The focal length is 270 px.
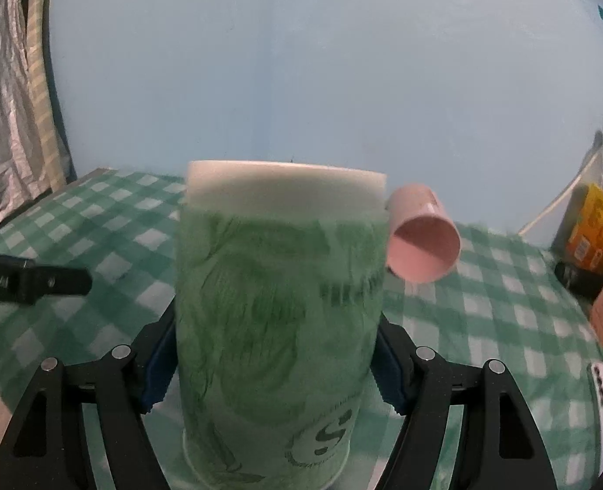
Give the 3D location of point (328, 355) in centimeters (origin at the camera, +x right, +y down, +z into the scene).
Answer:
(0.8, 3.1, 7.2)

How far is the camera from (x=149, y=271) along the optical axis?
221 millimetres

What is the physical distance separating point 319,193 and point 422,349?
0.211 feet

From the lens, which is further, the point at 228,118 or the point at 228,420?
the point at 228,118

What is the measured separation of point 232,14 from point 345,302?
37.8 cm

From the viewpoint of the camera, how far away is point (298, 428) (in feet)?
0.232

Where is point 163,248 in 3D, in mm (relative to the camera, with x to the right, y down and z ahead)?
(-140, 5, 251)

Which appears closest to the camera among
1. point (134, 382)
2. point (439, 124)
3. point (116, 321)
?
point (134, 382)

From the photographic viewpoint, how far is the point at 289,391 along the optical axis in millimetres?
69

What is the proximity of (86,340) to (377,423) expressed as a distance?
0.211 m

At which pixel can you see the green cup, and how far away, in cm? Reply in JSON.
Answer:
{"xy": [280, 332], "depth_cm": 6.8}

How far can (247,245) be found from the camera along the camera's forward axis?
2.54 inches

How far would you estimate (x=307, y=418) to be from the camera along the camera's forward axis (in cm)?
7.1

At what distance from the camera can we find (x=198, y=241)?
6.7cm

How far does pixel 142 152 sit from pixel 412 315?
1.545 feet

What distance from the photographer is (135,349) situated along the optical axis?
0.071 metres

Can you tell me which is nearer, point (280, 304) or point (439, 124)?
point (280, 304)

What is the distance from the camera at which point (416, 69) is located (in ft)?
0.839
